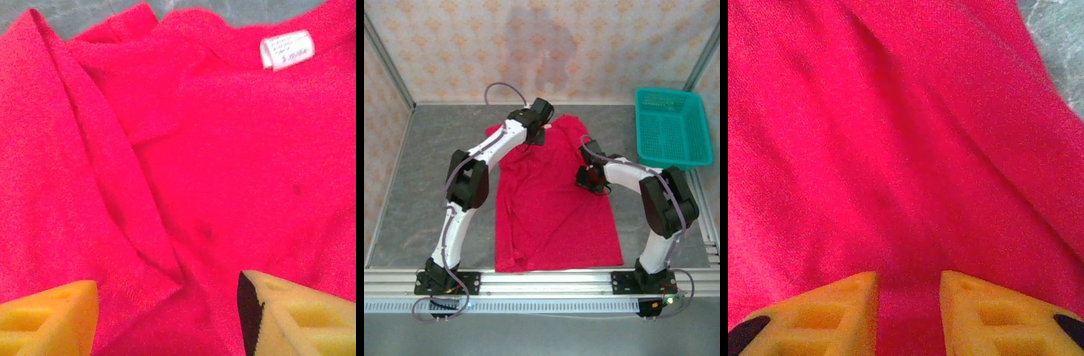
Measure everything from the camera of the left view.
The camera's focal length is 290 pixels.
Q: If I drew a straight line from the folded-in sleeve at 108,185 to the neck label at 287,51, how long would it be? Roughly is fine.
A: about 13 cm
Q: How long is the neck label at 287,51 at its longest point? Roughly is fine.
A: about 3 cm
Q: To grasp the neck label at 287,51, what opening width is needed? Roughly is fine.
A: about 2 cm
